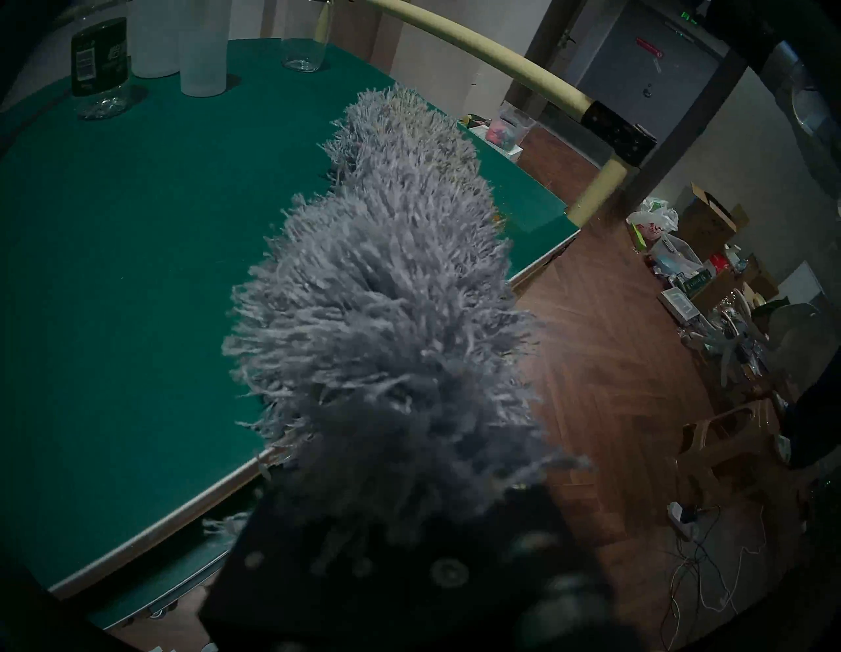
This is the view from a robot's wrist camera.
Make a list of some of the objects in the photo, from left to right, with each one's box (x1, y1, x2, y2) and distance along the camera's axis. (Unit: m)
- clear glass cup: [281, 0, 334, 72]; 0.348 m
- clear plastic container: [486, 102, 536, 151]; 1.617 m
- gray door: [578, 0, 720, 144]; 3.685 m
- white plastic bag: [626, 197, 678, 242]; 2.509 m
- white power strip: [667, 501, 696, 541]; 1.032 m
- cardboard box: [675, 183, 748, 261]; 2.362 m
- cardboard box: [691, 268, 742, 316]; 2.010 m

